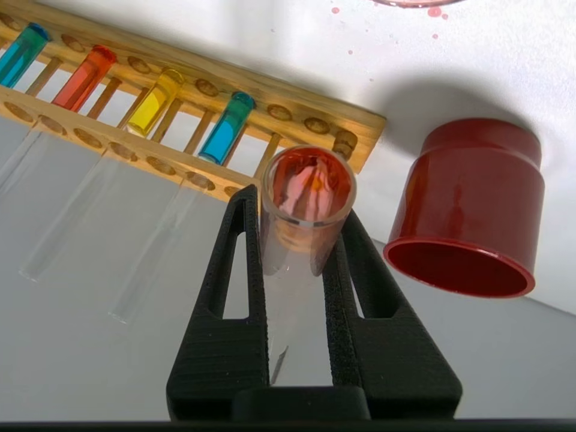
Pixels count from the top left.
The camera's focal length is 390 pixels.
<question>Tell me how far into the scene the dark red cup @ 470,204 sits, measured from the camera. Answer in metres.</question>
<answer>That's 0.21 m.</answer>
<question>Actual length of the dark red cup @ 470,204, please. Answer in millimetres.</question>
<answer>Looks like 115 mm.</answer>
